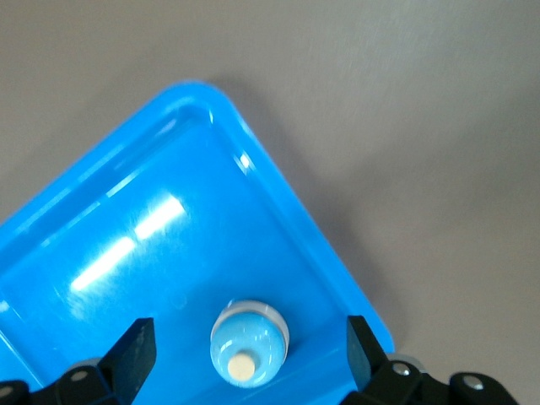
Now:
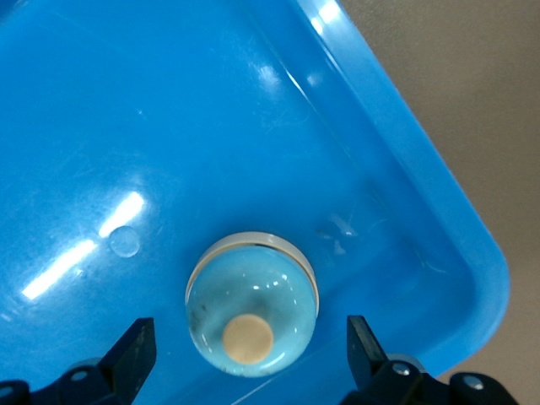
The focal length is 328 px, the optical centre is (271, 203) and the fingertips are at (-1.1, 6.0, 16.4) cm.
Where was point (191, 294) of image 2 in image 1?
[213, 336]
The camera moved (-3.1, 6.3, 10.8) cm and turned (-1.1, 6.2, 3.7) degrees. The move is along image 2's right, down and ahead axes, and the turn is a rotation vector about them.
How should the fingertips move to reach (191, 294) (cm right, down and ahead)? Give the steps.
In image 1: (213, 336)
Lens distortion: small
Corrected for the turn = (213, 336) rotated by (1.1, -6.2, -3.7) degrees = (185, 336)
Parallax in y = 336 - 294 = 42 px
Pixels from centre = 336 - 203 = 133 px
Depth = (focal length × move down - pixels from centre × move ahead) / parallax = (328 × 6.3 - 133 × 10.8) / 42 = (2066.4 - 1436.4) / 42 = 630 / 42 = 15.0 cm
Right of the camera = (x - centre x) × depth / focal length = (191 - 271) × 15.0 / 328 = -3.7 cm
Down from the camera = (y - centre y) × depth / focal length = (294 - 203) × 15.0 / 328 = 4.2 cm
Offset = (right, down, depth) - fingertips = (-3.7, 4.2, 15.0) - (-1.1, 6.0, 16.4) = (-2.6, -1.8, -1.4) cm
Between the fingers? no
